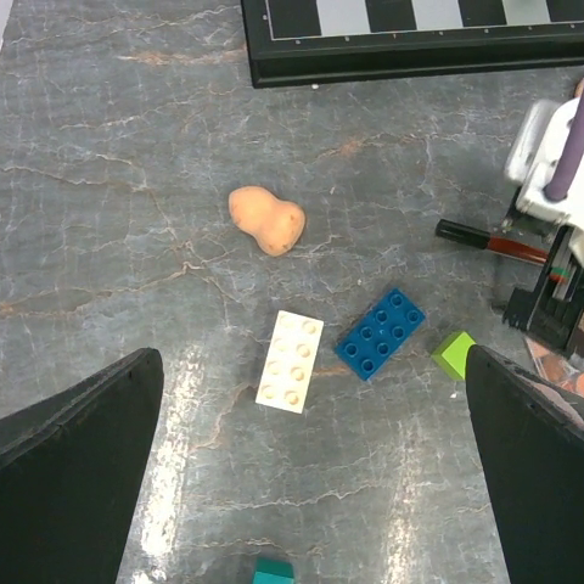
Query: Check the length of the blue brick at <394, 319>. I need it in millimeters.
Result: 64 mm
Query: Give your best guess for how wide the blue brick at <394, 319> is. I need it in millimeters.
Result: 33 mm
